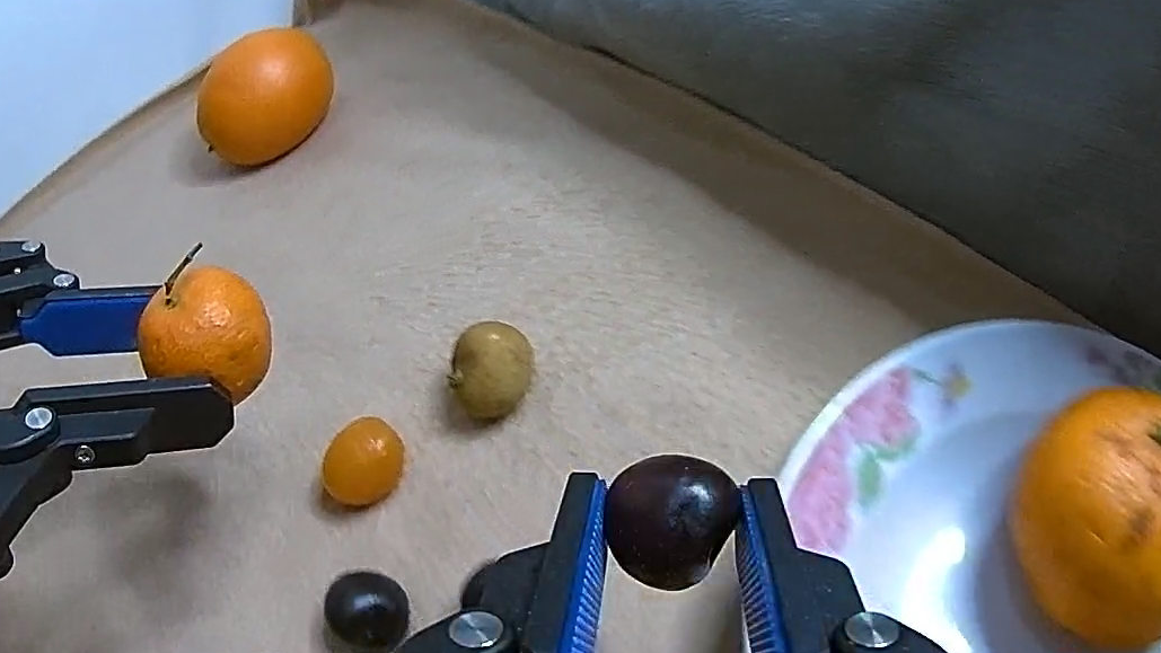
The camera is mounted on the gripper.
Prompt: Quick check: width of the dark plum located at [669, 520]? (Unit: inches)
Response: 0.8 inches

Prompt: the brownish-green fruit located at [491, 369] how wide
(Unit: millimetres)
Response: 26 millimetres

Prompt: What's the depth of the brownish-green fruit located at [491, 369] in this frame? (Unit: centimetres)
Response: 20.0 centimetres

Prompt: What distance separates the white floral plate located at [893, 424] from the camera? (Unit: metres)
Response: 0.183 metres

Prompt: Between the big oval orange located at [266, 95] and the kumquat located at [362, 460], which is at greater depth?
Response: the big oval orange

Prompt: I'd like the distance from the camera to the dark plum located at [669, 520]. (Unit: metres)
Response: 0.108 metres

